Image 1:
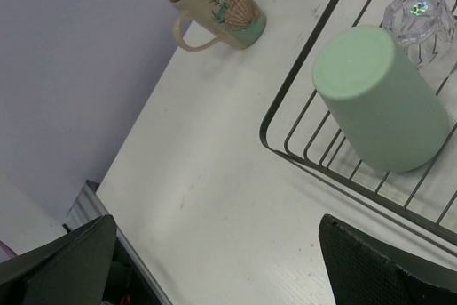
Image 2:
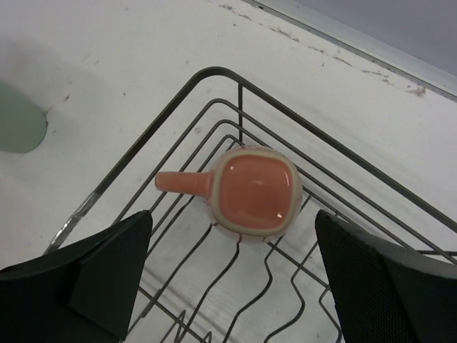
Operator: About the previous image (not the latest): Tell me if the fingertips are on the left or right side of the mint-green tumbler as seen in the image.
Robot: left
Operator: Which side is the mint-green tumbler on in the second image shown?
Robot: left
